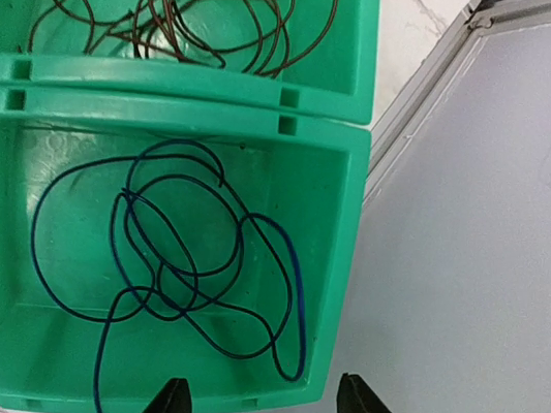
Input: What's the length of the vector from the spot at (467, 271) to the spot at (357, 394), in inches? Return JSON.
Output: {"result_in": 4.8}
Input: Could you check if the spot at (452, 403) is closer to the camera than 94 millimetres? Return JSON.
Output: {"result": false}
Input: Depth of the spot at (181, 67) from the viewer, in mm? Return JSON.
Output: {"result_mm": 104}
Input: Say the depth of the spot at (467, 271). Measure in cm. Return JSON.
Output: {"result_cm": 17.0}
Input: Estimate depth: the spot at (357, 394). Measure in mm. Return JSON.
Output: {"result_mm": 81}
